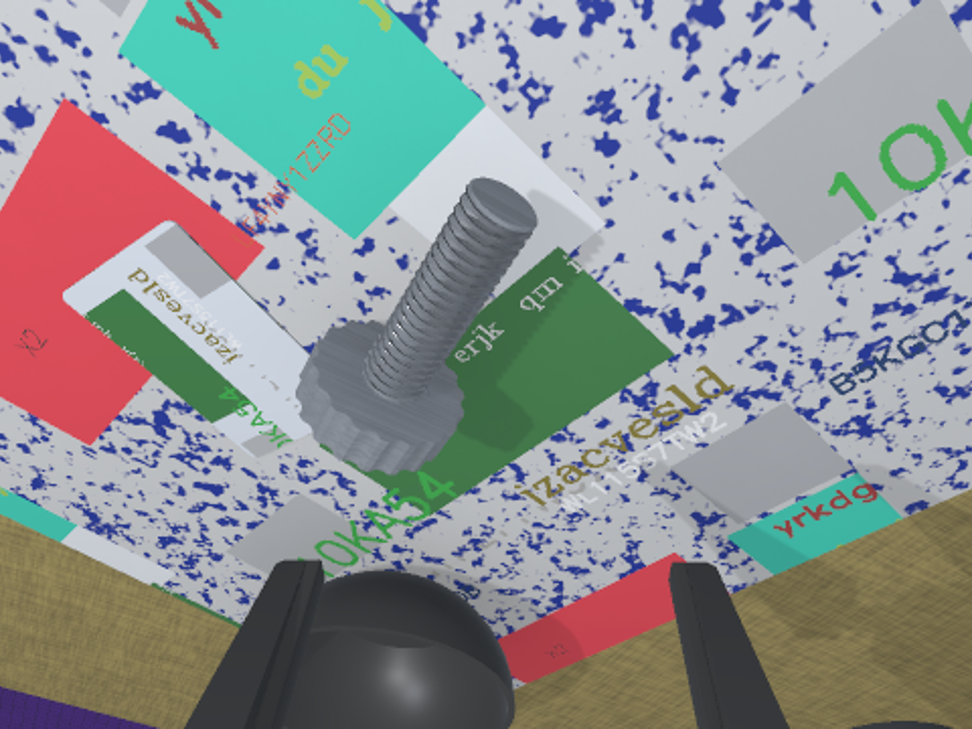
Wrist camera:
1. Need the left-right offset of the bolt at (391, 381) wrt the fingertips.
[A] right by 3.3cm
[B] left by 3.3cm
[B] left by 3.3cm
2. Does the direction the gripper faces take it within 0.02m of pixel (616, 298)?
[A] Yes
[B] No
[B] No
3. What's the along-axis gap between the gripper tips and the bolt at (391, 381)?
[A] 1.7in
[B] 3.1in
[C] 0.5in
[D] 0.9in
[B] 3.1in
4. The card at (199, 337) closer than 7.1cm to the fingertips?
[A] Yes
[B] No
[B] No
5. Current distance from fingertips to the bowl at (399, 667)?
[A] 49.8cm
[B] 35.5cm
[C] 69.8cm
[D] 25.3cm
[D] 25.3cm
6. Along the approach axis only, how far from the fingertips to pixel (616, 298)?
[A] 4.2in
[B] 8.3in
[A] 4.2in
